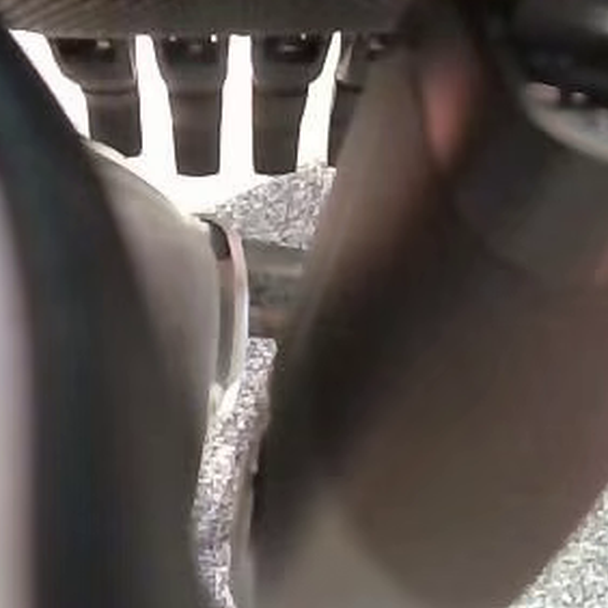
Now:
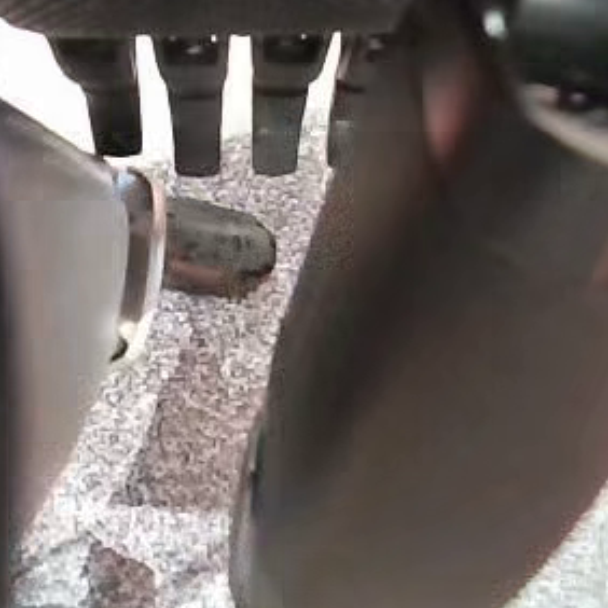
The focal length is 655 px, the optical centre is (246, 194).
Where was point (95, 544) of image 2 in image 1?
hidden
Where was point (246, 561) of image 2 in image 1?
on the gripper
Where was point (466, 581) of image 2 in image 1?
on the gripper
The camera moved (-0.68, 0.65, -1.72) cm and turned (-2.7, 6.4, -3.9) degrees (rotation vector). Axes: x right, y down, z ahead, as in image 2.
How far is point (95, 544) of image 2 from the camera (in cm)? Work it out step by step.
Match in image 1: hidden, so can't triangulate
Depth by eye ~ 50.9 cm
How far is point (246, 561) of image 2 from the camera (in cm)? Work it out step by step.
Match in image 1: it moves with the camera, so can't triangulate
Depth by eye ~ 10.7 cm
